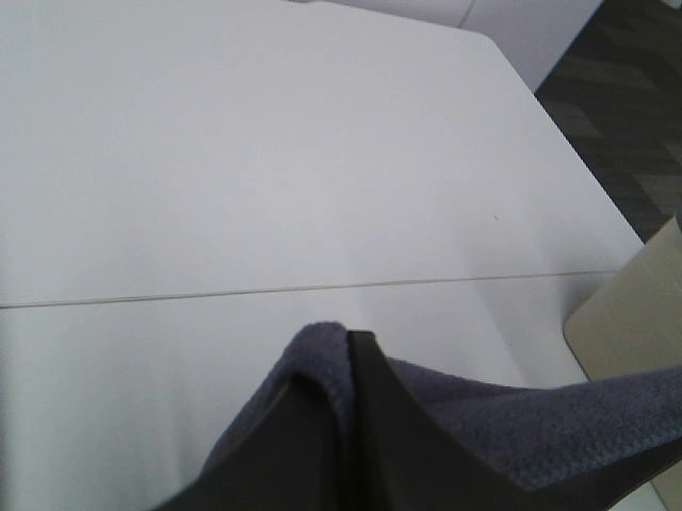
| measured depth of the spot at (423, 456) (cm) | 7.1 |
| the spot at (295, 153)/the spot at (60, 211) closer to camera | spot at (60, 211) |
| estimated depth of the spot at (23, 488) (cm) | 35.9 |
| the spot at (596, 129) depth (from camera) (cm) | 266.2 |
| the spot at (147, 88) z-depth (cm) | 65.6 |
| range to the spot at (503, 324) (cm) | 61.3 |
